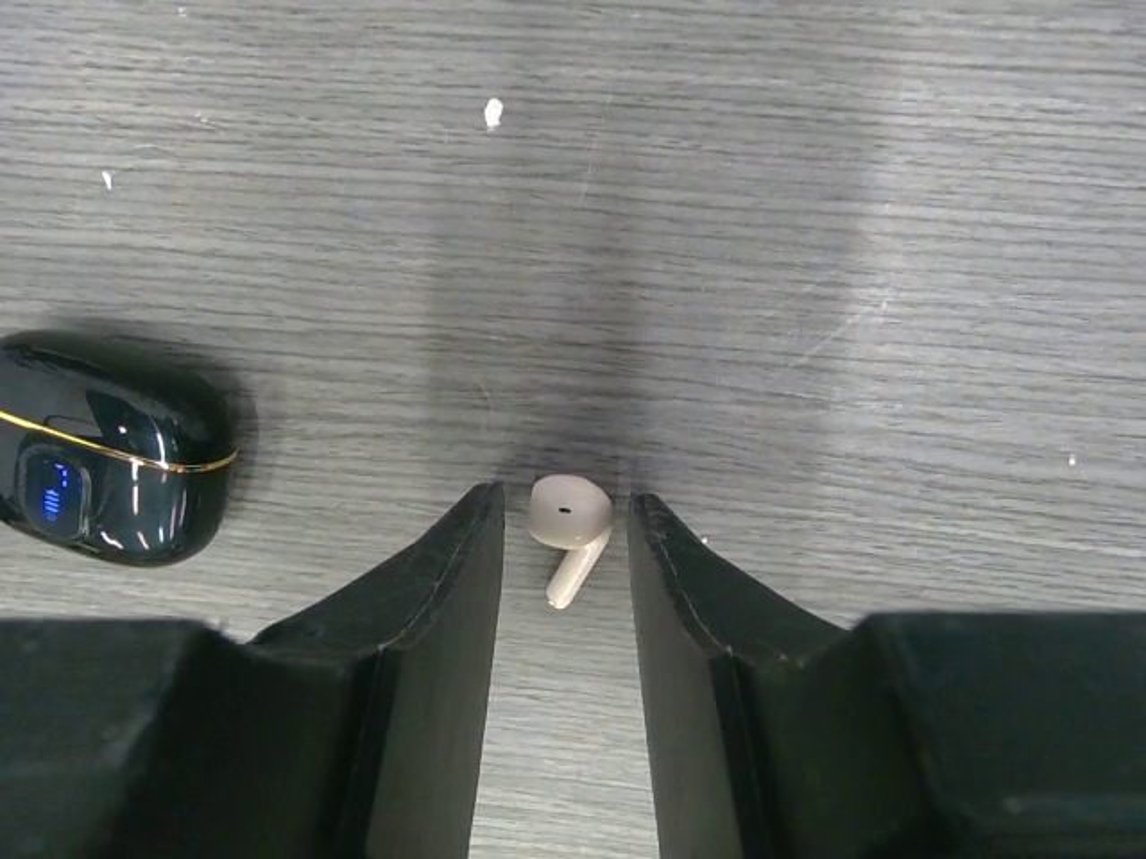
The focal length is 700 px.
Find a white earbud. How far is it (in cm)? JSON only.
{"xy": [570, 509], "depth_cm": 13.9}
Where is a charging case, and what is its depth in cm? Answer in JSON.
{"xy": [117, 439], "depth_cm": 13.2}
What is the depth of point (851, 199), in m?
0.130
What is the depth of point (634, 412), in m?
0.145
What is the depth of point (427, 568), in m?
0.099
